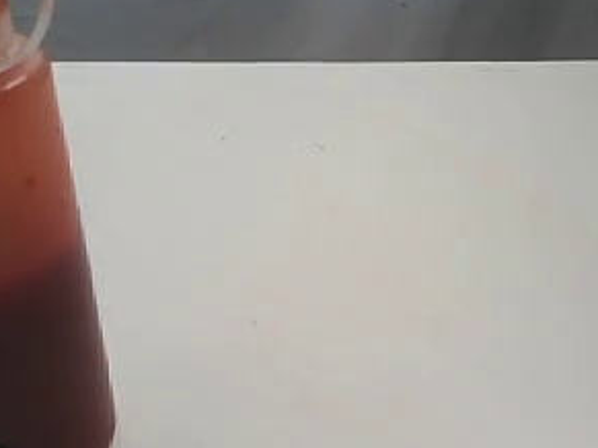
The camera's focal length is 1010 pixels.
When the surface at 284,229 and the surface at 424,27 are compared by distance to the camera, the closer is the surface at 284,229.
Along the depth axis, the surface at 87,50 lies beyond the surface at 128,105 by 0.58 m.
The range from the camera to the surface at 241,192 is 0.54 m.
The surface at 66,229 is at a depth of 0.33 m.
The surface at 555,294 appears at a camera distance of 0.45 m.
The 3D distance between the surface at 241,192 and the surface at 87,50 comes to 0.73 m.
The segment joining the surface at 555,294 and the surface at 66,229 has a length of 0.23 m.
